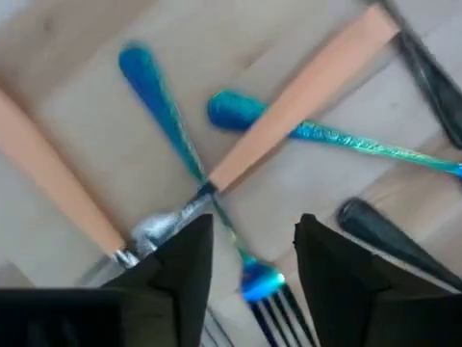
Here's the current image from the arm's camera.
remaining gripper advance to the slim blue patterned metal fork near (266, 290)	1.7 in
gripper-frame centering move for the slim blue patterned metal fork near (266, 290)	right: 0.5 in, down: 2.5 in
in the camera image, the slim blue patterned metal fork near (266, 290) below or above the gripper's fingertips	below
